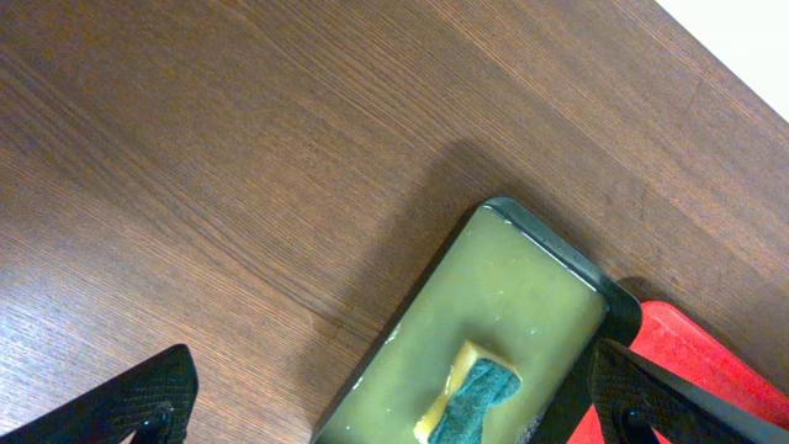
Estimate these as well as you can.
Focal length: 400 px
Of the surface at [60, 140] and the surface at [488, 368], the surface at [60, 140] is lower.
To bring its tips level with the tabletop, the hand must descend 9 inches.
